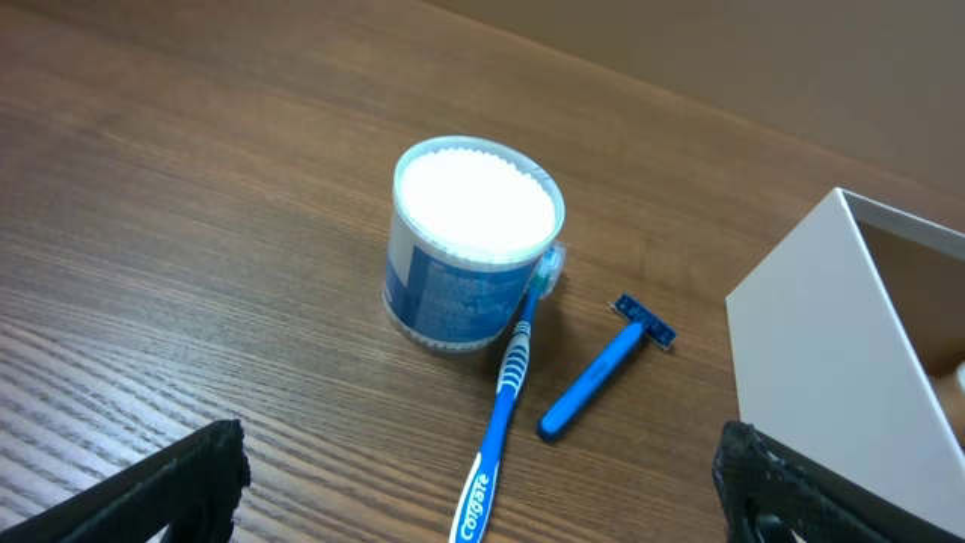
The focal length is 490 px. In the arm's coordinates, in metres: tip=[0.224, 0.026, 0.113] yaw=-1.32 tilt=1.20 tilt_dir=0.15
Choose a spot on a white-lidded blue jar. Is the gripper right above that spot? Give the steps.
White-lidded blue jar: pixel (475, 240)
Going straight down, the gripper lands: below the picture
Error right in the picture ≈ 0.011 m
Error up in the picture ≈ 0.117 m
Picture right, in the arm's axes = (cos(yaw), sin(yaw)) = (cos(-1.32), sin(-1.32)) = (0.248, -0.969)
Picture up, in the arm's axes = (-sin(yaw), cos(yaw)) = (0.969, 0.248)
Move = error right · picture right + error up · picture up = 0.011 · (0.248, -0.969) + 0.117 · (0.969, 0.248) = (0.116, 0.018) m
Target = tip + move = (0.224, 0.026) + (0.116, 0.018) = (0.340, 0.044) m
Length of the move = √(0.116² + 0.018²) = 0.117 m
Lined up (within 0.02 m)? 0.117 ≥ 0.02, so no
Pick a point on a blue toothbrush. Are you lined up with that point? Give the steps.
Blue toothbrush: pixel (505, 408)
Going straight down, the gripper lands: below the picture
Error right in the picture ≈ 0.044 m
Error up in the picture ≈ 0.074 m
Picture right, in the arm's axes = (cos(yaw), sin(yaw)) = (cos(-1.32), sin(-1.32)) = (0.248, -0.969)
Picture up, in the arm's axes = (-sin(yaw), cos(yaw)) = (0.969, 0.248)
Move = error right · picture right + error up · picture up = 0.044 · (0.248, -0.969) + 0.074 · (0.969, 0.248) = (0.083, -0.024) m
Target = tip + move = (0.224, 0.026) + (0.083, -0.024) = (0.307, 0.002) m
Length of the move = √(0.083² + (-0.024)²) = 0.086 m
Lined up (within 0.02 m)? 0.086 ≥ 0.02, so no
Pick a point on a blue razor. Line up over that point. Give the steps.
Blue razor: pixel (594, 377)
Going straight down, the gripper lands: below the picture
Error right in the picture ≈ 0.093 m
Error up in the picture ≈ 0.096 m
Picture right, in the arm's axes = (cos(yaw), sin(yaw)) = (cos(-1.32), sin(-1.32)) = (0.248, -0.969)
Picture up, in the arm's axes = (-sin(yaw), cos(yaw)) = (0.969, 0.248)
Move = error right · picture right + error up · picture up = 0.093 · (0.248, -0.969) + 0.096 · (0.969, 0.248) = (0.116, -0.066) m
Target = tip + move = (0.224, 0.026) + (0.116, -0.066) = (0.340, -0.040) m
Length of the move = √(0.116² + (-0.066)²) = 0.133 m
Already lined up (within 0.02 m)? 0.133 ≥ 0.02, so no
